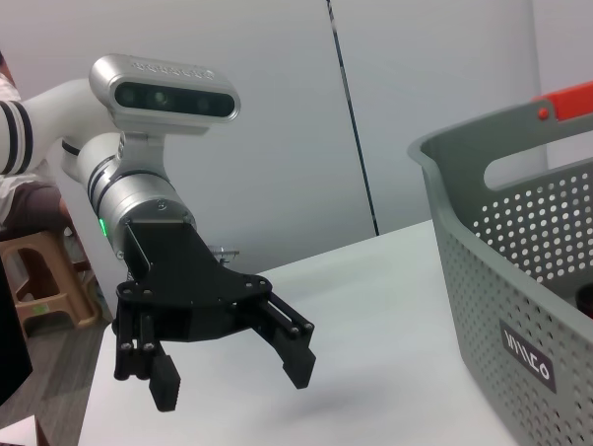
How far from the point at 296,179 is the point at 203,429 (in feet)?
1.24

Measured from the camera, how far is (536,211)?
518 mm

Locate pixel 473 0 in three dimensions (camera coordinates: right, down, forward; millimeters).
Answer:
(219, -276, 749)

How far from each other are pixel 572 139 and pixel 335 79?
309 mm

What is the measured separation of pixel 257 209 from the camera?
0.81 meters

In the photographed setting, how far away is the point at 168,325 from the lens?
395 mm

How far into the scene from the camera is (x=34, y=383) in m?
2.11

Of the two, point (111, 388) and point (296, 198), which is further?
point (296, 198)

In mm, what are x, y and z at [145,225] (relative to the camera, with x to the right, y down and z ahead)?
(-116, 2, 460)

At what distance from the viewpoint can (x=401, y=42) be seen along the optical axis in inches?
29.76

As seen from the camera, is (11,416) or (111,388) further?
(11,416)

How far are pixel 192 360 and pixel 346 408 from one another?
0.20 m

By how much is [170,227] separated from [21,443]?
2.116 feet

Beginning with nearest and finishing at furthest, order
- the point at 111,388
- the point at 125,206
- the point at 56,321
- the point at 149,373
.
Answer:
the point at 149,373 < the point at 125,206 < the point at 111,388 < the point at 56,321

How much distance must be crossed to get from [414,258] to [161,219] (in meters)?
0.34

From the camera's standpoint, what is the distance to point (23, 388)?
210.4cm

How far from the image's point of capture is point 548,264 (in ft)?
1.76

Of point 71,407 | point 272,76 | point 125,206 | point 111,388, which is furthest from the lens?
point 71,407

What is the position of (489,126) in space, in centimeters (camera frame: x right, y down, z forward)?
(15.5, -7.8, 48.5)

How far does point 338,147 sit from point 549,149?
279 mm

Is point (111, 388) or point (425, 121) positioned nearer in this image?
point (111, 388)

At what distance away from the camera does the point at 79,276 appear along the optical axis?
2521 millimetres

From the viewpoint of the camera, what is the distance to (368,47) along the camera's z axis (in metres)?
0.75
